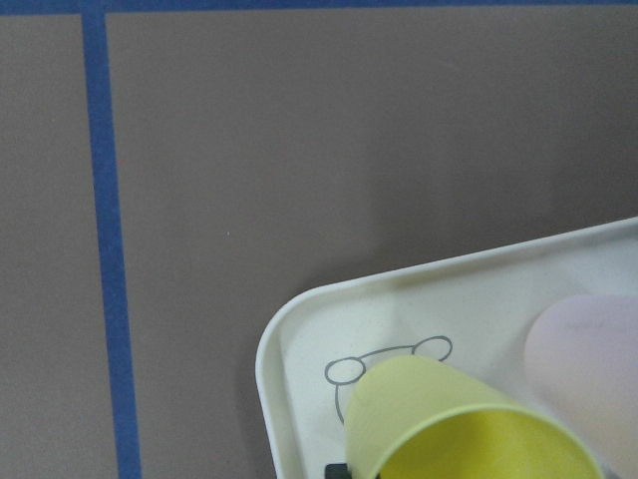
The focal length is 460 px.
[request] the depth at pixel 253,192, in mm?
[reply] 205
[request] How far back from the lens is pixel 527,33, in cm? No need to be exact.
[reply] 22
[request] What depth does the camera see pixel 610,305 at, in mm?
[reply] 184
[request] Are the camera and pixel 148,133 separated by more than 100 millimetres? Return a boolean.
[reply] True
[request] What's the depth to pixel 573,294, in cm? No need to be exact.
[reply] 22
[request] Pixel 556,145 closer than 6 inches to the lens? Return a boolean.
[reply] False
